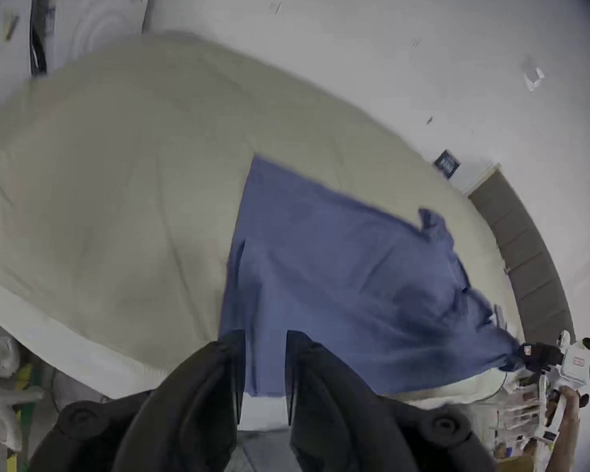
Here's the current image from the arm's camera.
which is nearer, pixel column 374, row 135 or pixel column 351, row 307
Pixel column 351, row 307
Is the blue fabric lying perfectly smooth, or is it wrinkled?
The blue fabric is wrinkled, especially toward its right side.
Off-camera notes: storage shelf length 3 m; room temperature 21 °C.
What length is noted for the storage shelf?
The storage shelf is noted as 3 m long.
Estimate depth: pixel column 120, row 255. Roughly is fine.
About 19 centimeters
Please verify whether the lens is less than 10 centimeters from pixel column 419, row 362. Write 1 for yes and 0 for no.
0
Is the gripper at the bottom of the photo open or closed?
The gripper is open, with a gap between its two black fingers.
Distance from camera to the spot at column 341, row 262 minus distance to pixel column 173, row 191: what is it? Roughly is fine.
About 7 centimeters
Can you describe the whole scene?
A wide-angle view looks down on a pale, cream-colored surface with a piece of blue fabric lying on it. Two black gripper fingers reach in from the bottom, and another gripper with white parts is at the right edge by the end of the fabric. A light-colored floor and a curved grey panel are visible beyond the surface.
